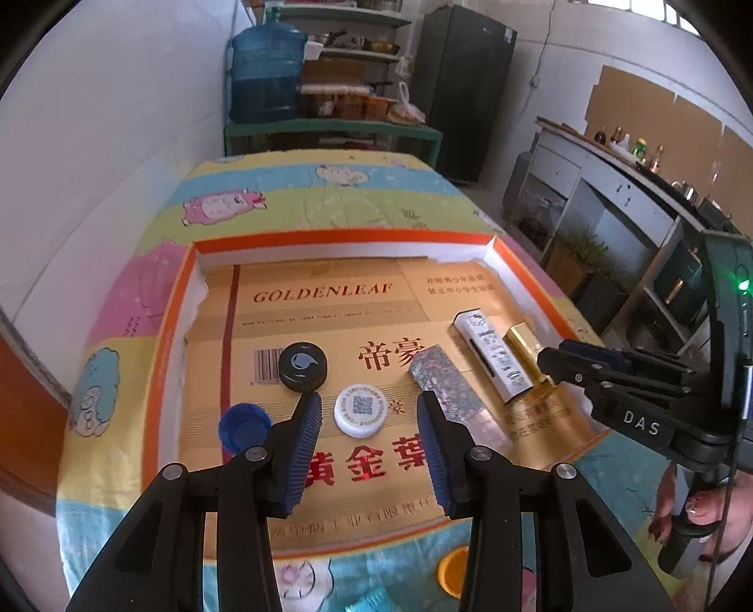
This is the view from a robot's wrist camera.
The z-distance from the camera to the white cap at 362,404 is 15.5cm.
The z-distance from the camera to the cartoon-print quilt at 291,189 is 37.2cm.
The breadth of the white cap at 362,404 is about 2.9cm.
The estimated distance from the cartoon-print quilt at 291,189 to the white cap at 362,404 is 33.6cm.
